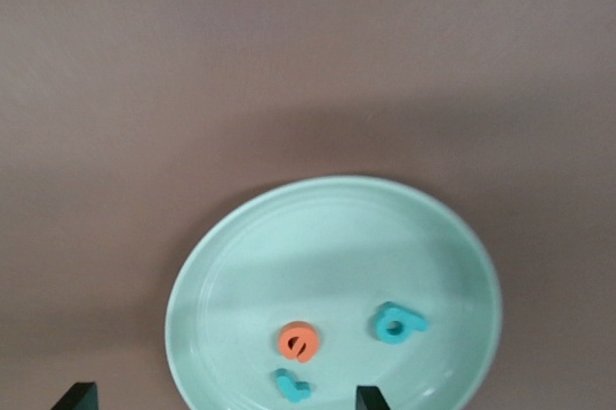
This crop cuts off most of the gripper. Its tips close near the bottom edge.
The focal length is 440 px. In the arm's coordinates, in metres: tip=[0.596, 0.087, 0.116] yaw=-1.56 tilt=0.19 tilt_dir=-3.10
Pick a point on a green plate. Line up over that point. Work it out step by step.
Green plate: pixel (234, 268)
Where the gripper would land: (239, 278)
Offset right in the image ≈ -0.003 m
Offset up in the image ≈ 0.007 m
Image right, in the arm's axes = (cos(yaw), sin(yaw)) = (cos(-1.56), sin(-1.56)) = (0.011, -1.000)
Image up, in the arm's axes = (-sin(yaw), cos(yaw)) = (1.000, 0.011)
Move = offset right · image right + offset up · image up = -0.003 · (0.011, -1.000) + 0.007 · (1.000, 0.011) = (0.007, 0.003) m
Goal = tip + move = (0.596, 0.087) + (0.007, 0.003) = (0.603, 0.090) m
Length of the move = √(0.007² + 0.003²) = 0.008 m
Lined up before moving (within 0.02 m)? 0.008 < 0.02, so yes
